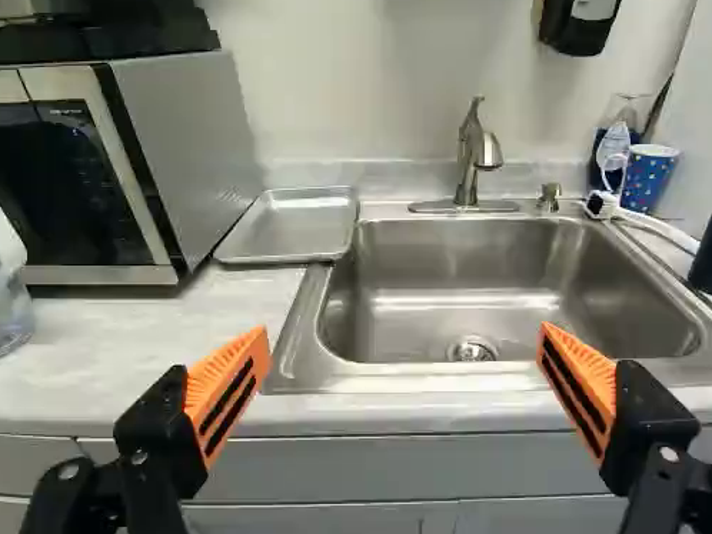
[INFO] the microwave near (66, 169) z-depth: 45.8 cm
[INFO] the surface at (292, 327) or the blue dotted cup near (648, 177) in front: The surface at (292, 327)
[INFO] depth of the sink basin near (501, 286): 77.1 cm
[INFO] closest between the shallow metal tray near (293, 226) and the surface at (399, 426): The surface at (399, 426)
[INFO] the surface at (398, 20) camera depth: 67.2 cm
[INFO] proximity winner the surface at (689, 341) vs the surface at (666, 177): The surface at (689, 341)
